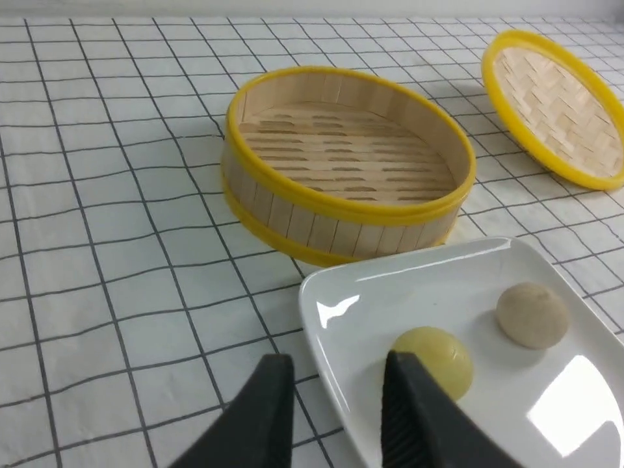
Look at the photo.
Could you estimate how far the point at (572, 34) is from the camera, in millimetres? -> 1067 millimetres
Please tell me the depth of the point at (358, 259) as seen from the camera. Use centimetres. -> 47.7 centimetres
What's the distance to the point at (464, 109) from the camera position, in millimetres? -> 751 millimetres
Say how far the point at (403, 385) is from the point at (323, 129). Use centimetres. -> 51.1 centimetres
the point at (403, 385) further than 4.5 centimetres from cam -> yes
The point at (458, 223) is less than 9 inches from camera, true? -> no
